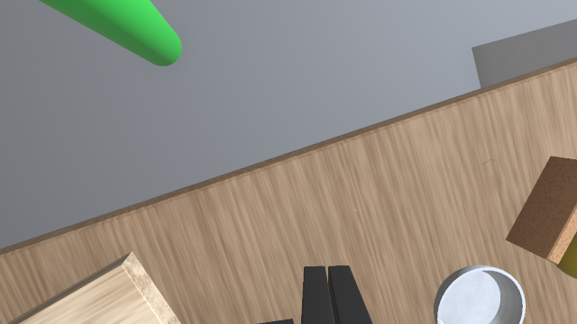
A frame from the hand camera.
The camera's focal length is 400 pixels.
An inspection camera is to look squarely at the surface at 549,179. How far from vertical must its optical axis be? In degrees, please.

90 deg

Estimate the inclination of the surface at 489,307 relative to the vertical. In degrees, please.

90 deg

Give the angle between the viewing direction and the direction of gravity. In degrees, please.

10 deg

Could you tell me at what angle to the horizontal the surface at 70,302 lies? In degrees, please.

0 deg

